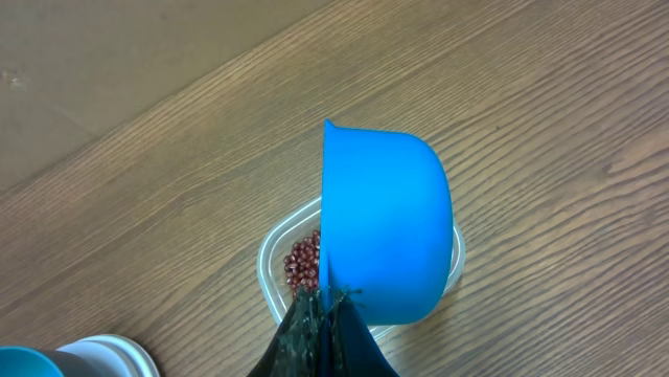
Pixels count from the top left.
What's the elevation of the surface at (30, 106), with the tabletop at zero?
~8.4 cm
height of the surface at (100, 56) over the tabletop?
~9.3 cm
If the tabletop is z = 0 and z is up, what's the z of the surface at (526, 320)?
~0.0 cm
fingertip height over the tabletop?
~24.0 cm
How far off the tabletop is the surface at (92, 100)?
~5.0 cm
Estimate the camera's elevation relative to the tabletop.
~33.9 cm
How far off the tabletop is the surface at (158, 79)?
~3.0 cm
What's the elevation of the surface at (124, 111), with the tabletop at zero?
~1.5 cm
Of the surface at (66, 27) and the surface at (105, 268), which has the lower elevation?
the surface at (105, 268)
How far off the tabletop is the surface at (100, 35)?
~11.2 cm
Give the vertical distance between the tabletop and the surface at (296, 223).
~6.4 cm
